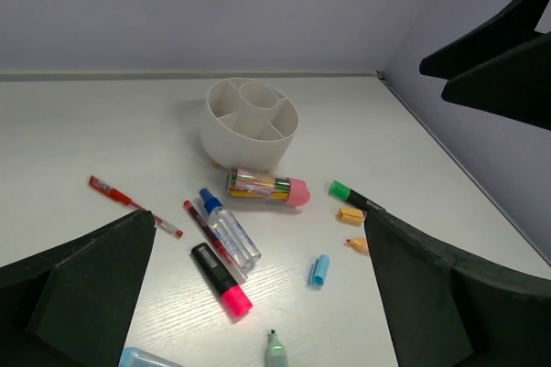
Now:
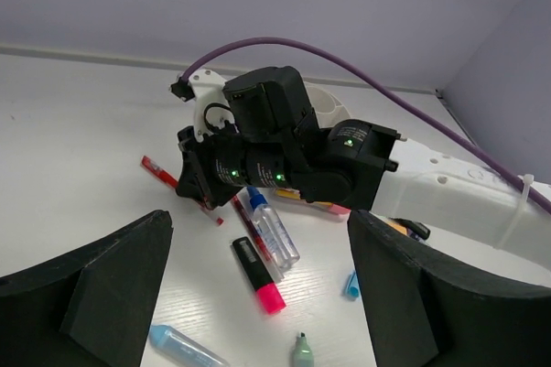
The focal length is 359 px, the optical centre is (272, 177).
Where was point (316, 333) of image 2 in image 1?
[286, 327]
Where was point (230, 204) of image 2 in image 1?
[184, 212]
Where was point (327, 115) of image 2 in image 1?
[270, 110]
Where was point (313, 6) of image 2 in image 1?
[245, 1]
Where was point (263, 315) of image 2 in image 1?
[231, 318]
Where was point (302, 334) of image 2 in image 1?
[272, 331]
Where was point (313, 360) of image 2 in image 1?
[286, 354]
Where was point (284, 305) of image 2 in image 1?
[251, 305]
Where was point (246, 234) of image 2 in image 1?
[204, 240]
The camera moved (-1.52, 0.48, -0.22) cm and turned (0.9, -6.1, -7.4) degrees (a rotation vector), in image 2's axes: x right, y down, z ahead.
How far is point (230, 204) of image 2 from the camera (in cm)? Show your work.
Same point in image 1: (184, 212)
Lens distortion: small
Without the rotation = (184, 212) rotated by (-0.9, 6.1, 7.4) degrees = (219, 208)
Disparity in x = 219 - 230 = -11 px
Pixels from centre = 219 - 272 = -53 px
Depth = (focal length * move right - pixels from centre * move ahead) / disparity = (359 * (-1.52) - (-53) * (-0.22)) / (-11) = (-545.68 - 11.66) / (-11) = -557.34 / (-11) = 50.7 cm
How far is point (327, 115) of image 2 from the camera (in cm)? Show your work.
Same point in image 1: (270, 110)
Lens distortion: small
Without the rotation = (270, 110) rotated by (-0.9, 6.1, 7.4) degrees = (317, 118)
Disparity in x = 317 - 327 = -10 px
Pixels from centre = 317 - 272 = 45 px
Depth = (focal length * move right - pixels from centre * move ahead) / disparity = (359 * (-1.52) - 45 * (-0.22)) / (-10) = (-545.68 - (-9.9)) / (-10) = -535.78 / (-10) = 53.6 cm
